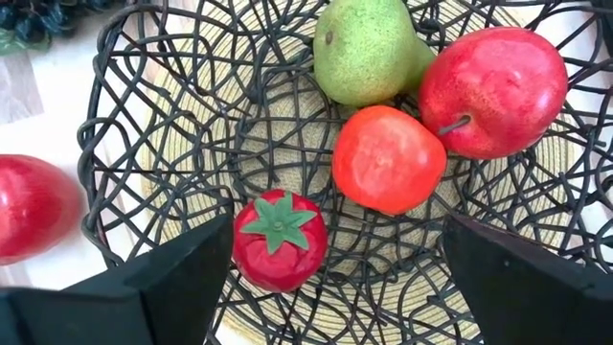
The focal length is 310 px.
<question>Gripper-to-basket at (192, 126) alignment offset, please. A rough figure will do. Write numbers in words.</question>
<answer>left by ten centimetres / up by one centimetre</answer>
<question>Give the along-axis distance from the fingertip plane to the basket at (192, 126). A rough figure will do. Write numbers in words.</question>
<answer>thirteen centimetres</answer>
